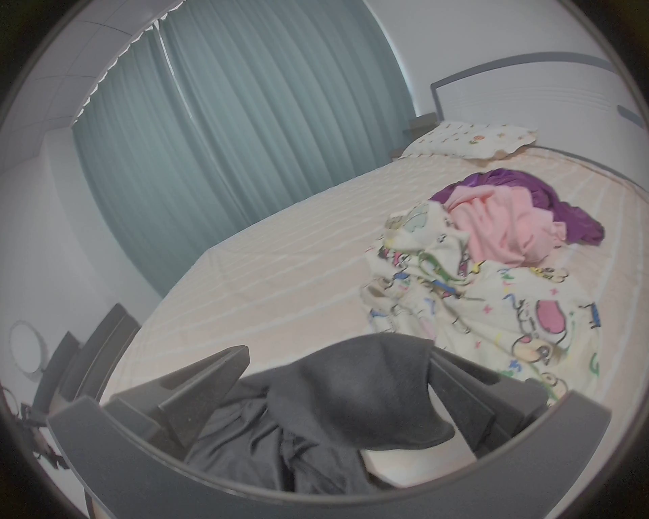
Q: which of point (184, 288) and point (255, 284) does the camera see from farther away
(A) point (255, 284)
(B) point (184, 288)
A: B
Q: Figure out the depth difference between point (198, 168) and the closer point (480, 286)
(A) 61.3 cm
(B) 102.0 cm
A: B
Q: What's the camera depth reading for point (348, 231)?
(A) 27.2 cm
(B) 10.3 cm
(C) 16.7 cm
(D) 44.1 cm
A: D
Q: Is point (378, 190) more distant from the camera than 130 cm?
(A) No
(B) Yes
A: A
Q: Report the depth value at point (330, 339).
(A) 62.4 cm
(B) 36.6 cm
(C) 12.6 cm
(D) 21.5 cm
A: D
